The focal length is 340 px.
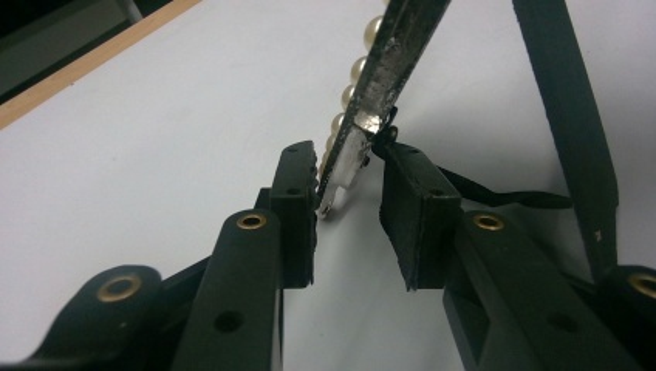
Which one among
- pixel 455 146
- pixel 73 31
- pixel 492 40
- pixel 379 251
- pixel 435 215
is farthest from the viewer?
pixel 73 31

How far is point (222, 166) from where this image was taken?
20.0 centimetres

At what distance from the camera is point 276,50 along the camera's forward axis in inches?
11.12

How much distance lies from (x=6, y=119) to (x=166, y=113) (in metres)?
0.166

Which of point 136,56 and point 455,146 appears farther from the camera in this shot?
point 136,56

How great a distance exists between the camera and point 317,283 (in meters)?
0.144

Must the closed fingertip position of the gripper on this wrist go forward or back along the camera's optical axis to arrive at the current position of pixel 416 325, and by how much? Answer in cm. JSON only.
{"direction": "forward", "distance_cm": 2.0}

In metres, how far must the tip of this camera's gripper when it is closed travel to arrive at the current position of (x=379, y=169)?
0.077

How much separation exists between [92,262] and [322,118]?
150 mm

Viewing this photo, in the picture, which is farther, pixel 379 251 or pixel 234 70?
pixel 234 70

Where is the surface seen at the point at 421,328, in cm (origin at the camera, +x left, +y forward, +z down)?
(-3.5, 12.7, 5.4)

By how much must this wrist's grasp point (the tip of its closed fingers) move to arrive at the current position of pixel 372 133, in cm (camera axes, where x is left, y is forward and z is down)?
(-0.7, -1.6, -0.9)

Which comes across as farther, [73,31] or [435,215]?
[73,31]

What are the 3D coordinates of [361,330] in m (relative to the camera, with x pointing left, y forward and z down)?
(-0.013, 0.130, 0.056)

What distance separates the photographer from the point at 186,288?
0.067 metres

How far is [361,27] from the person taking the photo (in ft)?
0.941

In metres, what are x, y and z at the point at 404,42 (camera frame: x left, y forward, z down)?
(-0.017, 0.075, -0.032)

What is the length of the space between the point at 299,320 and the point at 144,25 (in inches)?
16.05

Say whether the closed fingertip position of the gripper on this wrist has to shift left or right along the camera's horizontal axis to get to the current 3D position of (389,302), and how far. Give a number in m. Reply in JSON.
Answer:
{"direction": "right", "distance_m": 0.020}

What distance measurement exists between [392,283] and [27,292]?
176 millimetres

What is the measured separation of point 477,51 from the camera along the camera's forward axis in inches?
9.34

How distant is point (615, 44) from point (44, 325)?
1.184 feet

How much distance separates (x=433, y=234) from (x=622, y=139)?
0.509 feet

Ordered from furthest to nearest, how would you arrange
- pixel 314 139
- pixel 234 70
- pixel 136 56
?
1. pixel 136 56
2. pixel 234 70
3. pixel 314 139

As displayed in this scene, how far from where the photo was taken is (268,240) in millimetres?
71

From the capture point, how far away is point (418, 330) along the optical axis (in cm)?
12.7

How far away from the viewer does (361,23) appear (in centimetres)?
29.1
